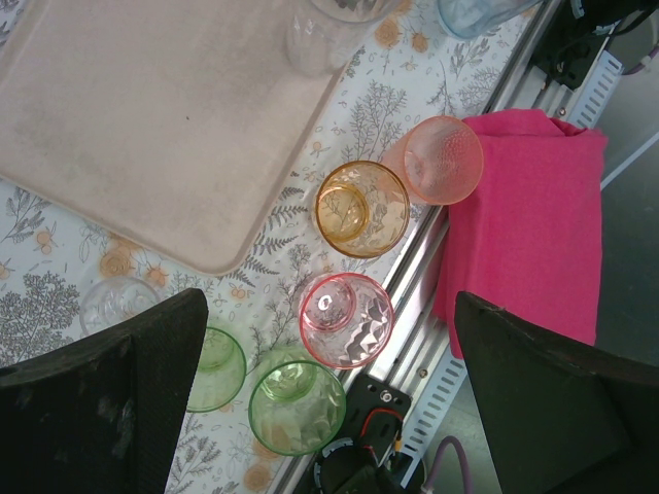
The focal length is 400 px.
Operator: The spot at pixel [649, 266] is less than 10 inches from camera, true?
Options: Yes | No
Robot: No
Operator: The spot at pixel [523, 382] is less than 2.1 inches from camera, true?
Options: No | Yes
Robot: No
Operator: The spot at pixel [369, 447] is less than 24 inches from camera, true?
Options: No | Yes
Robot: Yes
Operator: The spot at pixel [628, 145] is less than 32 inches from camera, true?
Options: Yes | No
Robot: Yes
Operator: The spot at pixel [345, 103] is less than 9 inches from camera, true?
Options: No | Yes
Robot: No
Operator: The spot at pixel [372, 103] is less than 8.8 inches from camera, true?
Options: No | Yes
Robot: No
